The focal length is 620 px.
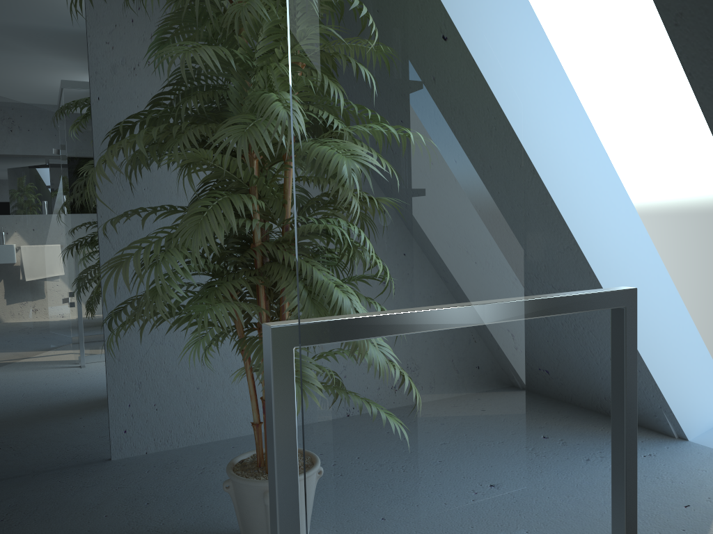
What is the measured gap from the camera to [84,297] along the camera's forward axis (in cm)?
260

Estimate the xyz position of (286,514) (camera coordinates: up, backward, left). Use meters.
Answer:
(-0.30, -0.74, 0.08)

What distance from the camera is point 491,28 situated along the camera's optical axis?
72cm

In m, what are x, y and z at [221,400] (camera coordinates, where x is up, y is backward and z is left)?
(-0.62, -2.87, 0.63)

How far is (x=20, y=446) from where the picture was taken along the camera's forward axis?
8.24ft

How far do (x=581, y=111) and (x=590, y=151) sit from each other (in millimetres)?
52

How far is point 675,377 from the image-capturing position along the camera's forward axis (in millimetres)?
905

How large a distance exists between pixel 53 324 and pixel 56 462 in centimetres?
58

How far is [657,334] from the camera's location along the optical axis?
2.90 feet

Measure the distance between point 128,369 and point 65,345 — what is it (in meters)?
0.27

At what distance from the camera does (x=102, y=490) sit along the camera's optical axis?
2.35 metres

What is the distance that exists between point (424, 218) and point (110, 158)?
1.04m

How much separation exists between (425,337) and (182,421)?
235 centimetres

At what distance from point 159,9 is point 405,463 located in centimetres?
255

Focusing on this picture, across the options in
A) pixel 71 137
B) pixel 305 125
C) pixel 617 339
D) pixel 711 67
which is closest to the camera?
pixel 305 125

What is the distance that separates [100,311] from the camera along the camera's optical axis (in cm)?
263

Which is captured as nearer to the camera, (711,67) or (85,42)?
(711,67)

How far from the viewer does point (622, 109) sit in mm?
831

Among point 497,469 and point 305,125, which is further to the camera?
point 497,469

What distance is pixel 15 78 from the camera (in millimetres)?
2447

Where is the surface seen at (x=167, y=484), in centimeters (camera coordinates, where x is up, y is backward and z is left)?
(-84, -239, 73)

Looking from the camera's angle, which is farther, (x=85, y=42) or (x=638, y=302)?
(x=85, y=42)

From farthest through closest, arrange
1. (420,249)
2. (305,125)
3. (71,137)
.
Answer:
(71,137) > (420,249) > (305,125)
